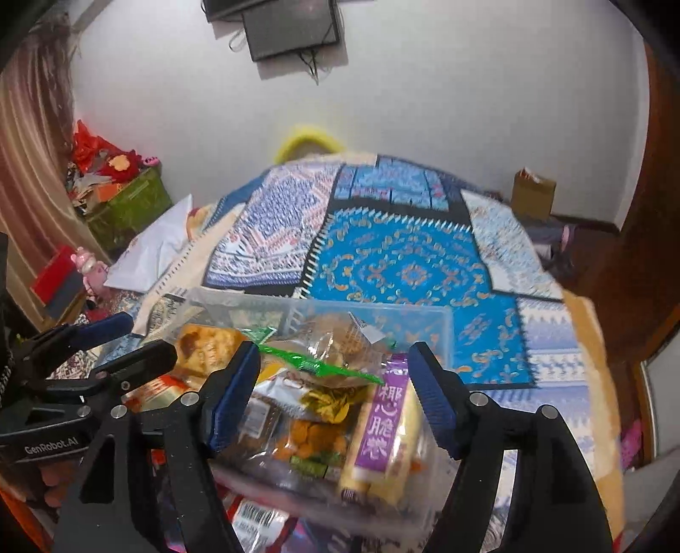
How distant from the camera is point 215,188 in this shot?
4.602ft

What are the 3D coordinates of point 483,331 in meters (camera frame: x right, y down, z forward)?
(0.151, 0.049, 0.229)

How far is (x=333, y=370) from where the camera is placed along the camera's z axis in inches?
5.97

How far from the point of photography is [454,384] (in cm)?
8.1

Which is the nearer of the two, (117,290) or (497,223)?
(497,223)

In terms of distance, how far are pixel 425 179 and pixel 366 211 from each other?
6.50 inches

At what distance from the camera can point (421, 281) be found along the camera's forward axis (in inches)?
11.12

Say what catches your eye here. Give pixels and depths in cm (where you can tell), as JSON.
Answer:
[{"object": "clear plastic bin", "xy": [425, 317]}, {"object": "purple-labelled packet", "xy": [383, 421], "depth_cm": 15.7}]

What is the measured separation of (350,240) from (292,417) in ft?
0.77

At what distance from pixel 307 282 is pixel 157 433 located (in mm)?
265

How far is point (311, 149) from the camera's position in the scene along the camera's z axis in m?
1.16

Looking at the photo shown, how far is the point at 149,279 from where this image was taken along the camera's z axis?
0.69 meters

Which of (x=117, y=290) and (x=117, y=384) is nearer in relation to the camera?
(x=117, y=384)

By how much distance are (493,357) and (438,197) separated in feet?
0.96

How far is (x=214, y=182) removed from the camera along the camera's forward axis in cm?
137.2

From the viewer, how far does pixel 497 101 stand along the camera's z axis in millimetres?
817

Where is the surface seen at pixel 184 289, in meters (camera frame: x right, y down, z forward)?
(-0.229, 0.010, 0.361)

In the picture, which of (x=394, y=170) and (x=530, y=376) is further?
(x=394, y=170)
